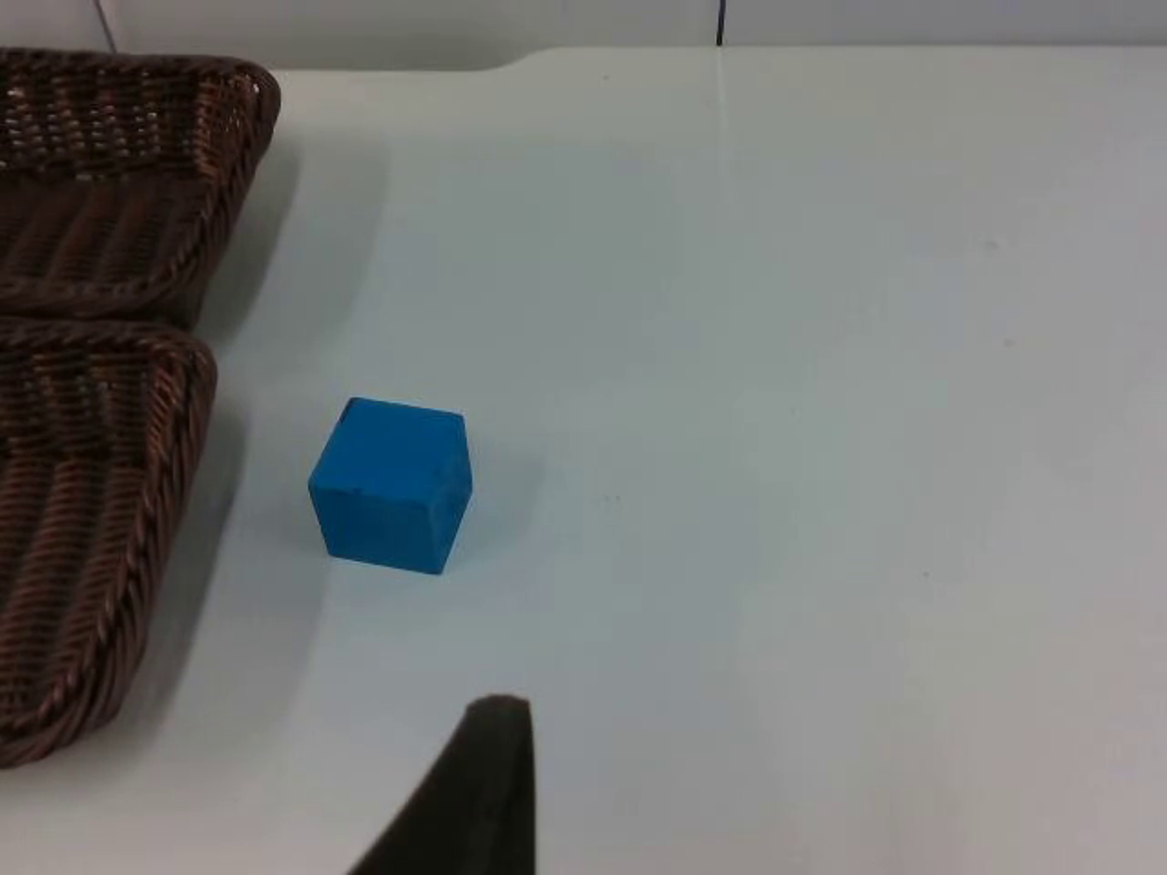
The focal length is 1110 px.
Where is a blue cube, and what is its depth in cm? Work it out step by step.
Location: (391, 483)
Opposite edges: (376, 562), (404, 406)
Apparent span = √((404 − 376)² + (562 − 406)²) = 158 px
True span ≈ 6.7 cm
Depth = focal length × true span ÷ apparent span = 1110 × 6.7 ÷ 158 = 47.1 cm
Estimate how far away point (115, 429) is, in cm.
48.5
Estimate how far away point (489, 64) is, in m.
0.75
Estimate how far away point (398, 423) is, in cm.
45.7
